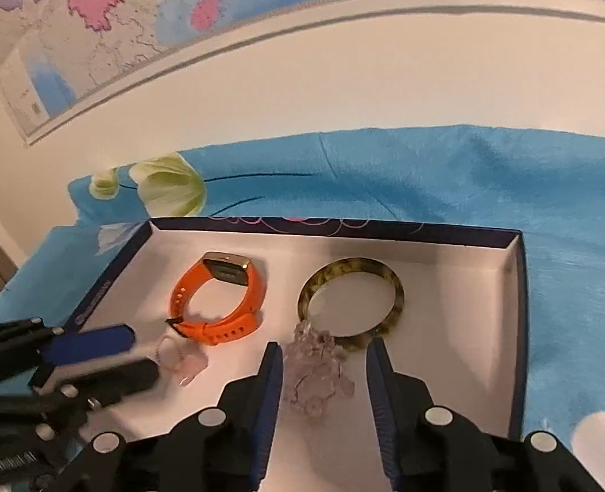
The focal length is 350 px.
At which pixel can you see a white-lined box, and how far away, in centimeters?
(488,270), 18.7 centimeters

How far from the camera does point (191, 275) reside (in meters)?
0.247

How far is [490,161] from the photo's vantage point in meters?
0.227

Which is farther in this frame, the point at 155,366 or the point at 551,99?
the point at 551,99

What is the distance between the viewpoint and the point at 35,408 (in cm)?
10.4

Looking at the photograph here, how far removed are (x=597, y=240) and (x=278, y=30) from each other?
28.2 cm

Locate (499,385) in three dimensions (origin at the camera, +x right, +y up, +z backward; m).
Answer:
(0.092, -0.065, -0.138)

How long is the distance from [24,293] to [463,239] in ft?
1.653

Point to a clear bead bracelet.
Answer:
[318, 376]

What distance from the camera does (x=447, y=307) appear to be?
0.182 m

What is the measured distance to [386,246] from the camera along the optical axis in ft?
0.694

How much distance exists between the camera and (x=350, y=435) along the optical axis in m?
0.148

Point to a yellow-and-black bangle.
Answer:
(353,296)

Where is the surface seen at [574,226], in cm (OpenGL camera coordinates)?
(19.2, 1.7, -19.6)

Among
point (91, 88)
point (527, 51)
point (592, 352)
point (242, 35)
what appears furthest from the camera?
point (91, 88)

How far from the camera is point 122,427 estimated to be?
0.602 ft

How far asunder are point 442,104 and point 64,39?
0.438 metres

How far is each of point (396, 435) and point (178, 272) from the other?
0.240m

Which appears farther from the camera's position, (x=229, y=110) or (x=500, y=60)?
(x=229, y=110)

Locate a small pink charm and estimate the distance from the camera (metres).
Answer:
(183, 362), 0.206 metres

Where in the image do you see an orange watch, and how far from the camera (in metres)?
(220, 299), 0.240 metres

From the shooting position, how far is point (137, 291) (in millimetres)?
278
